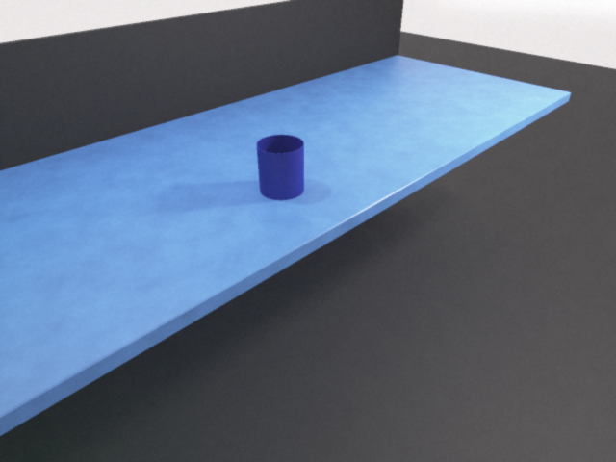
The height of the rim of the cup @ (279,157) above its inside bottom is 9.5 cm.
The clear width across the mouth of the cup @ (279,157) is 9.0 cm.
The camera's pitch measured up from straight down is 56°.
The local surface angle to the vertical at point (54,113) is 0°.
